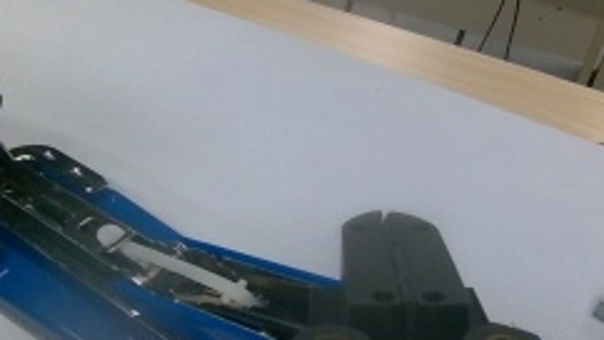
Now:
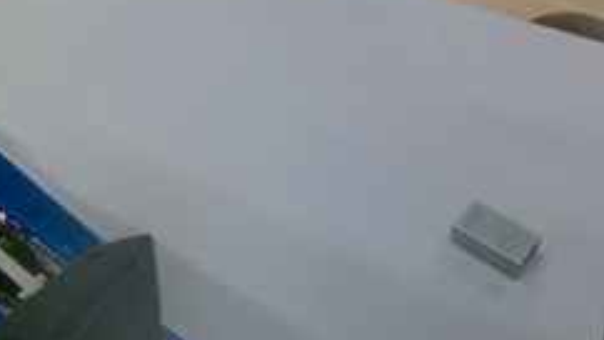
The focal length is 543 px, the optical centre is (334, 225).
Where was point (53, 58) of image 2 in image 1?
[157, 119]
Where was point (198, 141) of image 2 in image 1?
[326, 208]
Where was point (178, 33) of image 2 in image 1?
[283, 114]
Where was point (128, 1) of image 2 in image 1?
[226, 80]
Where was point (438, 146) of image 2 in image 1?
[556, 234]
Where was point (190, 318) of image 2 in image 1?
out of view
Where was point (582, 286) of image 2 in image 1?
out of view
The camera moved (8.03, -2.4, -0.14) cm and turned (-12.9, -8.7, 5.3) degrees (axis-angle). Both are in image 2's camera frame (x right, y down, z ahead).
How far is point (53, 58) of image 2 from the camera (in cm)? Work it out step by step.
Same point in image 1: (157, 119)
Lens distortion: small
Corrected for the turn = (157, 119) rotated by (12.9, 8.7, -5.3) degrees = (221, 5)
Parallax in x = 221 - 53 = 168 px
Pixels from centre = 221 - 334 = -113 px
Depth = (focal length * move right - pixels from centre * move ahead) / parallax = (543 * 8.03 - (-113) * (-0.14)) / 168 = (4360.29 - 15.82) / 168 = 4344.47 / 168 = 25.9 cm
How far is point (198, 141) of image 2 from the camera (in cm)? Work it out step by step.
Same point in image 1: (326, 208)
Lens distortion: small
Corrected for the turn = (326, 208) rotated by (12.9, 8.7, -5.3) degrees = (403, 79)
Parallax in x = 403 - 198 = 205 px
Pixels from centre = 403 - 334 = 69 px
Depth = (focal length * move right - pixels from centre * move ahead) / parallax = (543 * 8.03 - 69 * (-0.14)) / 205 = (4360.29 - (-9.66)) / 205 = 4369.95 / 205 = 21.3 cm
